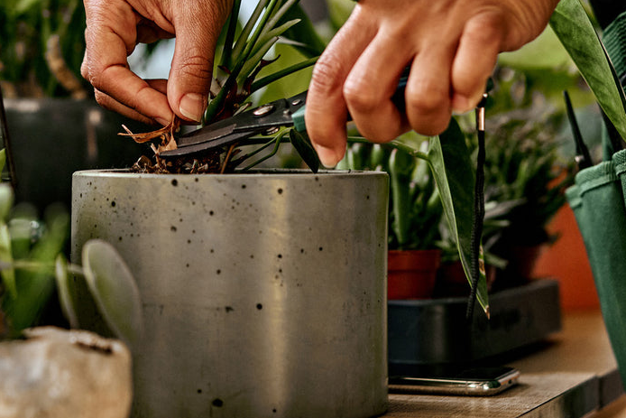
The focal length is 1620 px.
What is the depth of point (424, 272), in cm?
104.0
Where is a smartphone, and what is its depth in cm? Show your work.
Position in the image: (457, 382)
Edge pixels: (390, 385), (517, 378)
Size in the image = sqrt((517 - 390)^2 + (385 - 378)^2) = 127 px
Real size ≈ 7.2 cm
Depth = focal length * real size / size in the image = 1620 * 7.2 / 127 = 91.8 cm
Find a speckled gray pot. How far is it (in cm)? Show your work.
Position in the image: (249, 292)
Edge pixels: (74, 192), (384, 369)
Size in the image = sqrt((384 - 74)^2 + (369 - 192)^2) = 357 px
Real size ≈ 17.5 cm
Depth = focal length * real size / size in the image = 1620 * 17.5 / 357 = 79.4 cm
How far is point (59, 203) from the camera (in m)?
1.123
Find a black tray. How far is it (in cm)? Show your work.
Position in the image: (474, 337)
Edge pixels: (388, 345), (558, 308)
Size in the image = sqrt((558 - 388)^2 + (345 - 308)^2) = 174 px
Real size ≈ 10.8 cm
Depth = focal length * real size / size in the image = 1620 * 10.8 / 174 = 100.6 cm
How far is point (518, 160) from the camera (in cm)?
128.9
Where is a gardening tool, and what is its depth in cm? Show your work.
Position in the image: (255, 125)
Edge pixels: (159, 153), (491, 80)
Size in the image = sqrt((491 - 159)^2 + (153 - 80)^2) = 340 px
Real size ≈ 17.4 cm
Depth = focal length * real size / size in the image = 1620 * 17.4 / 340 = 82.9 cm
